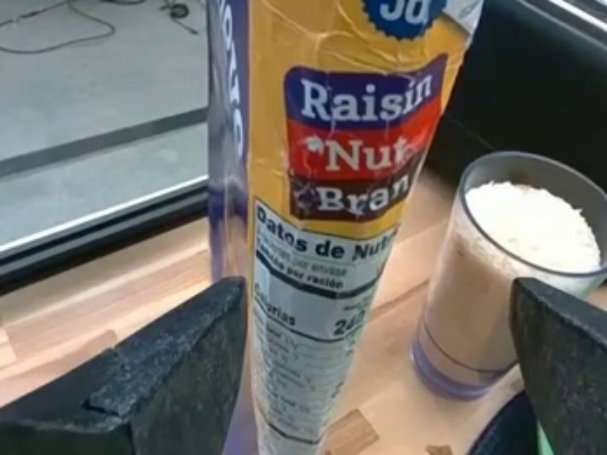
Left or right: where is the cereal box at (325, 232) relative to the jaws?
To center on the cereal box at (325, 232), the arm must translate left.
